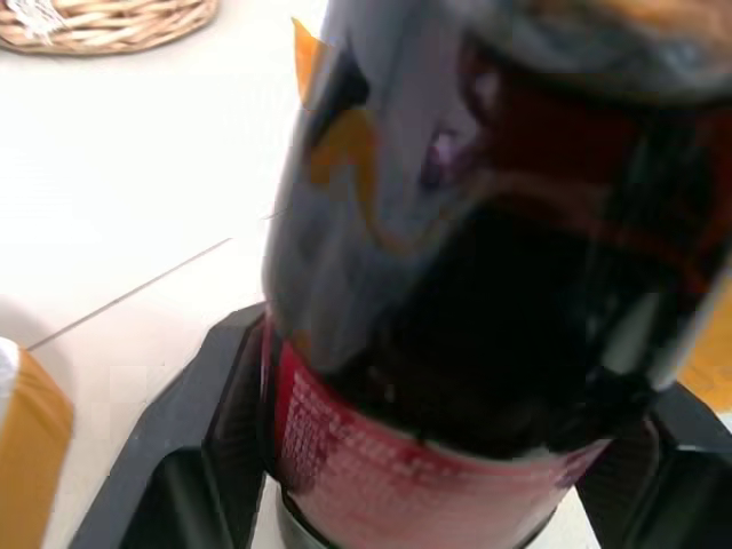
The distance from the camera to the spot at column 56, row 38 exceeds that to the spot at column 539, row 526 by 21.7 cm.
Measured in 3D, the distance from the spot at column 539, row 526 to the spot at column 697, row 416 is 2.9 cm.
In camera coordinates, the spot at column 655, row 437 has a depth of 6.2 cm.
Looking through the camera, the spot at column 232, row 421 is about 6.2 cm away.
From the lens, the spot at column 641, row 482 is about 6.3 cm away.
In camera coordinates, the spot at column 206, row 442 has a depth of 5.7 cm.
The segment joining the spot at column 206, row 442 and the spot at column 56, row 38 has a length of 33.9 cm.
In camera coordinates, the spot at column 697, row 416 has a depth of 6.4 cm.
